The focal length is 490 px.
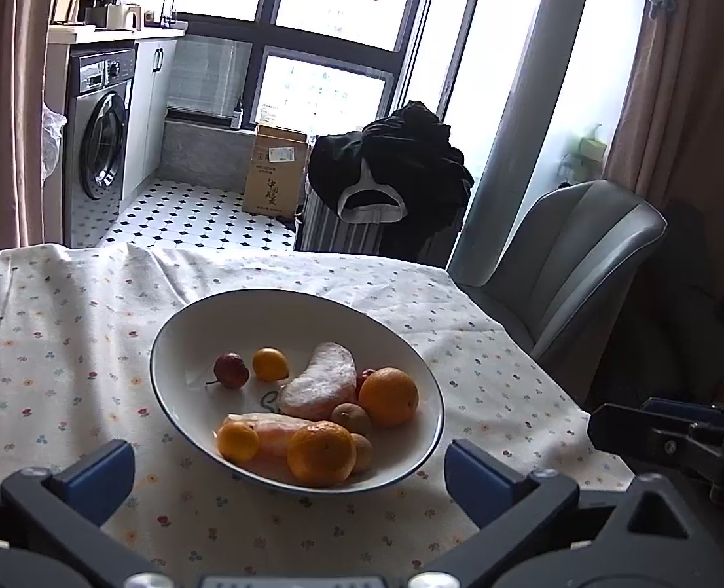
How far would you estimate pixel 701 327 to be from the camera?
120.1 centimetres

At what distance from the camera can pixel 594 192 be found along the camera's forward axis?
1191 millimetres

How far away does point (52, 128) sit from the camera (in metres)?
1.164

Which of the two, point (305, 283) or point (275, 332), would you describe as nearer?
point (275, 332)

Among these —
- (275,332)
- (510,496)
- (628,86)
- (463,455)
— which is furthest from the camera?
(628,86)

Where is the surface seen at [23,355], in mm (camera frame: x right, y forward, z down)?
(-253, 300, 43)

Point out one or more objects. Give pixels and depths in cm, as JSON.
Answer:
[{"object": "grey chair", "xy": [560, 278], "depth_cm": 119.0}, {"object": "white bowl", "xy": [233, 321], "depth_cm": 37.7}, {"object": "small red fruit", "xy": [231, 370], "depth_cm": 33.2}]

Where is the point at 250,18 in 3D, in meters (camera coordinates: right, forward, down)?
(-0.584, 2.439, -1.607)

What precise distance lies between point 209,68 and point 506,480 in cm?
295.4

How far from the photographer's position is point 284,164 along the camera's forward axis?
8.029 feet

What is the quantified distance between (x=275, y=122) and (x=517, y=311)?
2032 mm

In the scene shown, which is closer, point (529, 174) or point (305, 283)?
point (305, 283)

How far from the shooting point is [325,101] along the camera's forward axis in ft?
9.124

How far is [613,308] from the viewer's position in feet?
4.174

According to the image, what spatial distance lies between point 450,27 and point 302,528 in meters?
2.372

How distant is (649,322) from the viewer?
4.285ft

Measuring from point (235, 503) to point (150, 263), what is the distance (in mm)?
286

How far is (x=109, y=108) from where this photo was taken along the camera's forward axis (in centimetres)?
159.7
